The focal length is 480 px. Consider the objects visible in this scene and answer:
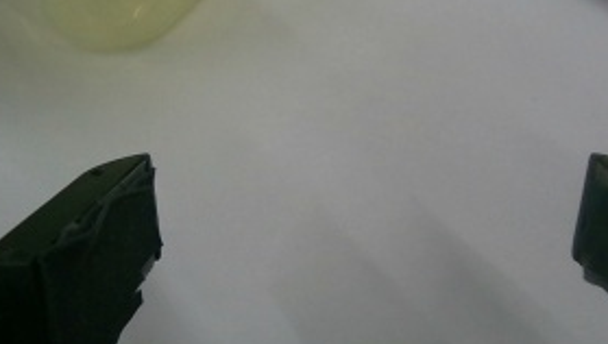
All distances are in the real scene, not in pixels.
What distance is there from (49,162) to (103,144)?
0.060ft

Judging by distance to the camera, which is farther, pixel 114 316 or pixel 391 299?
pixel 391 299

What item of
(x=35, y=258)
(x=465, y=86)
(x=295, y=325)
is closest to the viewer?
(x=35, y=258)

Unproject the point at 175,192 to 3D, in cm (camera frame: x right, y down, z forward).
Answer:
(-4.0, 0.6, 15.1)

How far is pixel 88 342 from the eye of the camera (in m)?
0.071

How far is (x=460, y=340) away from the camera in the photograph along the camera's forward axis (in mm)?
124

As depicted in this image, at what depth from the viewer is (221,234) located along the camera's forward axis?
0.143 metres

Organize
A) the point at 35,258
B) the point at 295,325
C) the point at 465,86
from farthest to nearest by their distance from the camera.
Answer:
the point at 465,86 > the point at 295,325 > the point at 35,258

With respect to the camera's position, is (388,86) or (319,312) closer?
(319,312)

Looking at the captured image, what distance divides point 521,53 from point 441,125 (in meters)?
0.043

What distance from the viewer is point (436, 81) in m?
0.160

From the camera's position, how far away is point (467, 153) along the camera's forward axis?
0.147 metres

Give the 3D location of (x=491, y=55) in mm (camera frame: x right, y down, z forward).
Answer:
(66, -41, 162)

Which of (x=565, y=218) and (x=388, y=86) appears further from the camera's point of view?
(x=388, y=86)

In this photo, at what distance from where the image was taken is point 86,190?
0.078 meters

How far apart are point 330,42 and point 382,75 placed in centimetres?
2.4

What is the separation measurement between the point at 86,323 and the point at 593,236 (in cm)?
8.4

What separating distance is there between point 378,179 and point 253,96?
52 mm

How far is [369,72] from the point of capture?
0.164 meters

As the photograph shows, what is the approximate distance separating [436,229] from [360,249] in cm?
2.3

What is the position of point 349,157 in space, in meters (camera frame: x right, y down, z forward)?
(0.015, -0.005, 0.150)

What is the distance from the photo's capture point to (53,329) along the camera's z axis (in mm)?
63

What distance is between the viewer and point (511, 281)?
5.09 inches
